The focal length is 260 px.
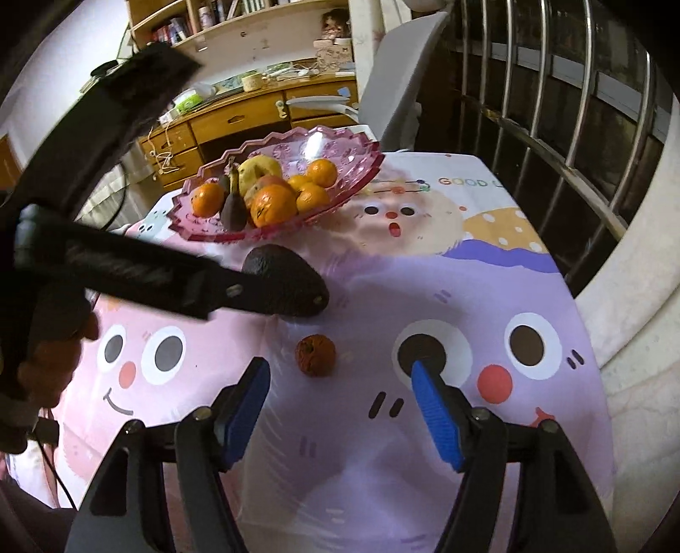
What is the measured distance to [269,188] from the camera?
22.6 centimetres

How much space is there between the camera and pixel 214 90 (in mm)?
1216

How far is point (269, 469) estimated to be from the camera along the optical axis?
0.147 metres

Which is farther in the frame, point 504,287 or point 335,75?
point 335,75

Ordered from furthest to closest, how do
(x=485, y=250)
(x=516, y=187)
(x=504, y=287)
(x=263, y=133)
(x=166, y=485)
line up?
(x=263, y=133) → (x=516, y=187) → (x=485, y=250) → (x=504, y=287) → (x=166, y=485)

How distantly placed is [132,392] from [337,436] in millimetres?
224

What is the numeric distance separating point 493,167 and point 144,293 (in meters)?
0.715

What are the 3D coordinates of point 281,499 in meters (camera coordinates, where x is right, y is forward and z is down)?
(-0.043, 0.131, 0.158)

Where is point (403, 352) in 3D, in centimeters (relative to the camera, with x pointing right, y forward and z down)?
(5.1, 19.8, 6.1)

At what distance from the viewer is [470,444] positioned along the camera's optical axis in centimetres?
5.8

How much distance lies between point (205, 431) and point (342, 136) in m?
0.384

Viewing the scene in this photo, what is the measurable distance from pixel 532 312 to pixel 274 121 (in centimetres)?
120.6

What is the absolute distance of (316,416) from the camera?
17.3cm

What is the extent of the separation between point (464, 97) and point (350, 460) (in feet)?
2.840

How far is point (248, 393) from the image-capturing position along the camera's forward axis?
0.087m

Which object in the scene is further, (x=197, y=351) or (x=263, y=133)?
(x=263, y=133)

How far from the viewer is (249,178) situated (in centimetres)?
31.2

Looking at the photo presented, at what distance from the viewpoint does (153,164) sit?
1.071m

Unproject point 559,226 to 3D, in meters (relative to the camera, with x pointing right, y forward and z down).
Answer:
(0.387, 0.335, -0.096)

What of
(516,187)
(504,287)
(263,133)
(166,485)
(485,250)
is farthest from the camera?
(263,133)

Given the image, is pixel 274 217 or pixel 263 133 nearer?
pixel 274 217

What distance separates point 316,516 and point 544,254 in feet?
1.150

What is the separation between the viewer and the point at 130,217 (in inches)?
46.90
